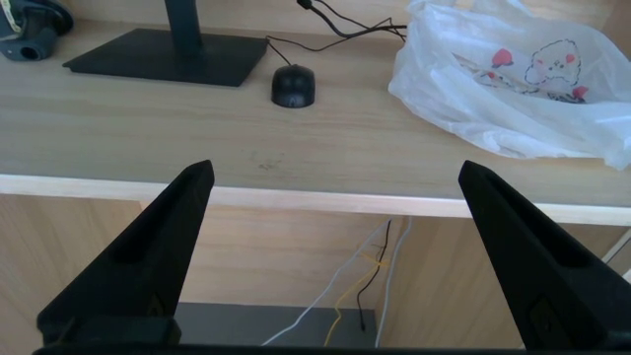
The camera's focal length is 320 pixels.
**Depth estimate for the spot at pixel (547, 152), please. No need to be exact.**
Somewhere near 27 cm.

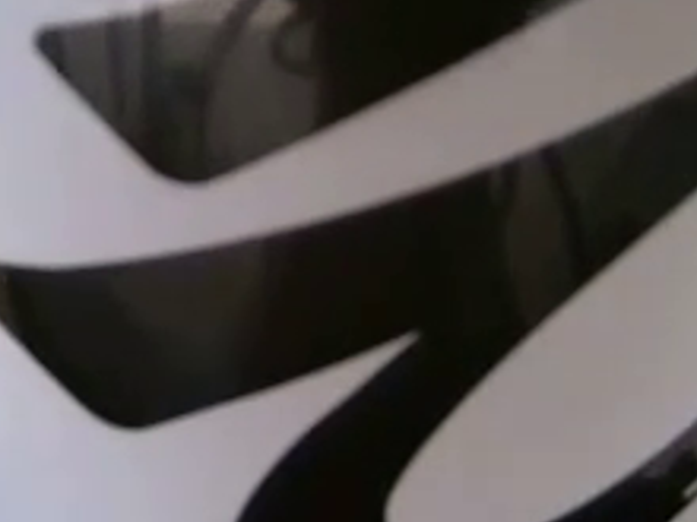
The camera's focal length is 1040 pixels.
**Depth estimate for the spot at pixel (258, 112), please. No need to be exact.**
Somewhere near 5 cm.

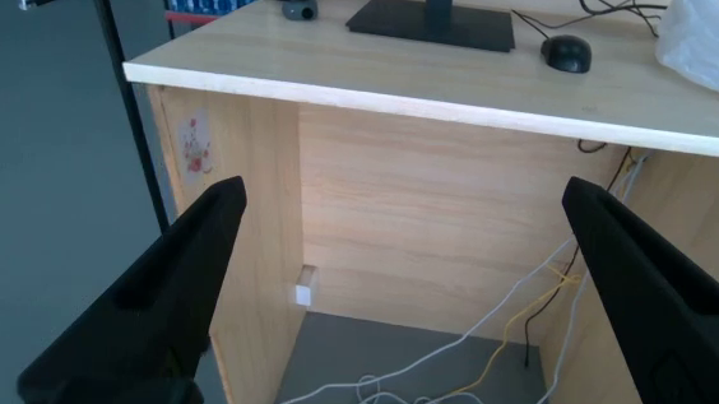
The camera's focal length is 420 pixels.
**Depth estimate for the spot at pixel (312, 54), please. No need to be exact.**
Somewhere near 44 cm.

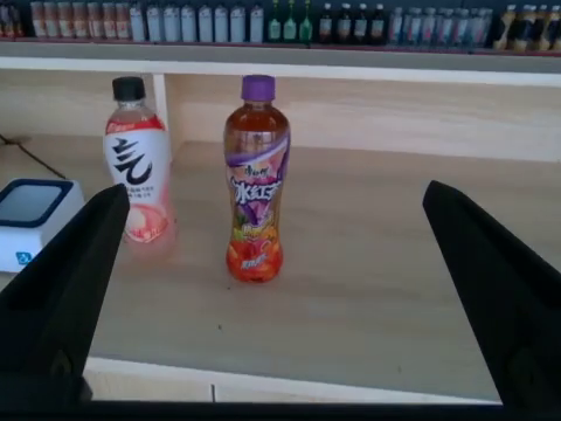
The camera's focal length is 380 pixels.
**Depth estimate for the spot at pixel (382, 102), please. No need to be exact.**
Somewhere near 60 cm.

